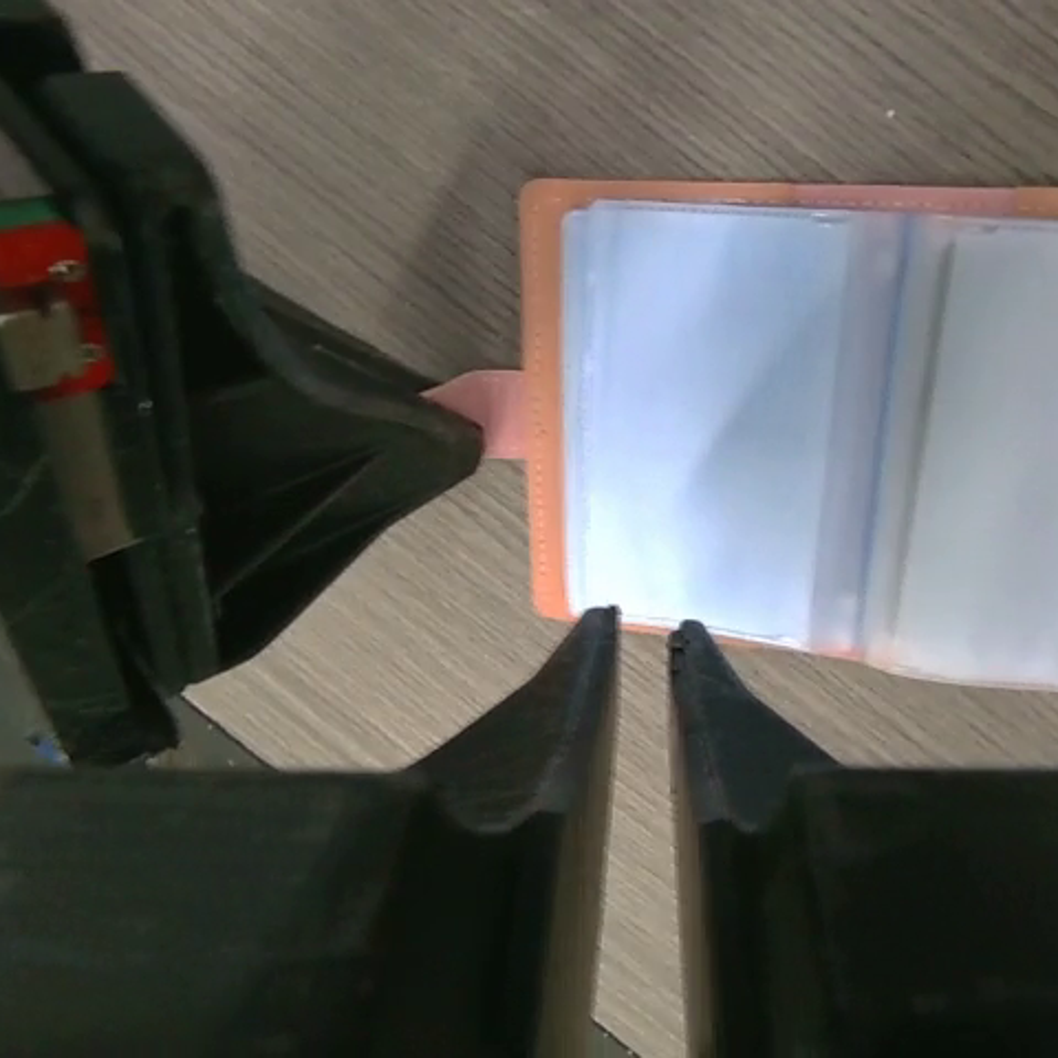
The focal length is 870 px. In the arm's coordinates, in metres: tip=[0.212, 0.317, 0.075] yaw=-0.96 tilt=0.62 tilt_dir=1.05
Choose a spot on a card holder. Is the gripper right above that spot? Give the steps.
Card holder: pixel (893, 441)
Spot straight below the gripper: (709, 537)
Offset right in the image ≈ 0.038 m
Offset up in the image ≈ 0.025 m
Image right, in the arm's axes = (cos(yaw), sin(yaw)) = (cos(-0.96), sin(-0.96)) = (0.574, -0.819)
Image up, in the arm's axes = (-sin(yaw), cos(yaw)) = (0.819, 0.574)
Move = offset right · image right + offset up · image up = 0.038 · (0.574, -0.819) + 0.025 · (0.819, 0.574) = (0.042, -0.017) m
New position = tip + move = (0.212, 0.317) + (0.042, -0.017) = (0.254, 0.300) m
Distance to move = √(0.042² + (-0.017)²) = 0.045 m
Lined up (within 0.02 m)? 0.045 ≥ 0.02, so no
